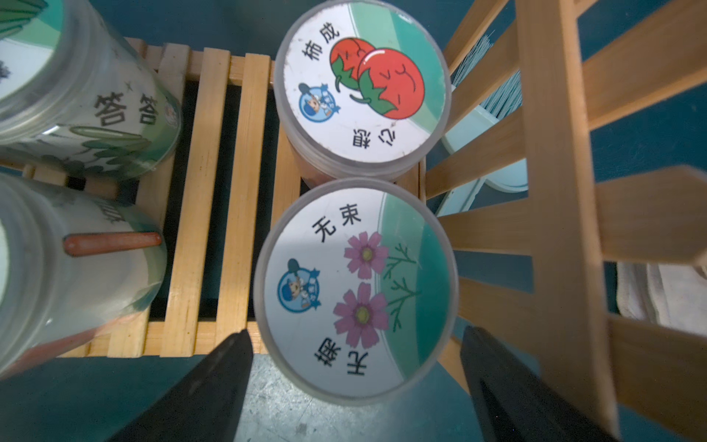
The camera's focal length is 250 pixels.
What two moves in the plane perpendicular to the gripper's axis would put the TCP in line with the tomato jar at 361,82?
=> right 0 cm, up 8 cm
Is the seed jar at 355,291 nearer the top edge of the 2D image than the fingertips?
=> yes
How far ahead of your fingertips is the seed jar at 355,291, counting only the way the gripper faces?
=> around 1 cm
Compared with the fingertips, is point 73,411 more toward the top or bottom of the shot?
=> bottom
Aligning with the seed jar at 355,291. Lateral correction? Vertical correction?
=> right 0 cm, up 2 cm
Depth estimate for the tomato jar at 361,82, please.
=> around 12 cm
